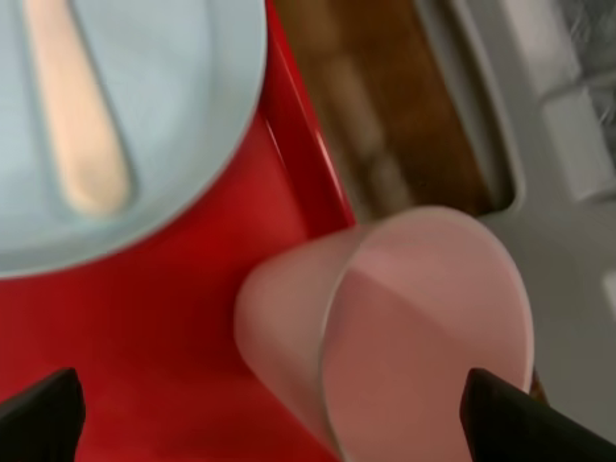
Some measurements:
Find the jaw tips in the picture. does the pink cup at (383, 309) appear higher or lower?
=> higher
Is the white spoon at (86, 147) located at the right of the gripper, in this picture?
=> nope
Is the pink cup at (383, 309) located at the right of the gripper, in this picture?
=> yep
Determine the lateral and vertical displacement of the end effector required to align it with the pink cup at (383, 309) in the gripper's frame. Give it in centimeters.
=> 4.2 to the right and 2.4 down
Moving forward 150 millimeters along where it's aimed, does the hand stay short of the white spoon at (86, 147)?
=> nope
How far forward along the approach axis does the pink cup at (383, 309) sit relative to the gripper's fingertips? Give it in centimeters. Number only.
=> 6.5
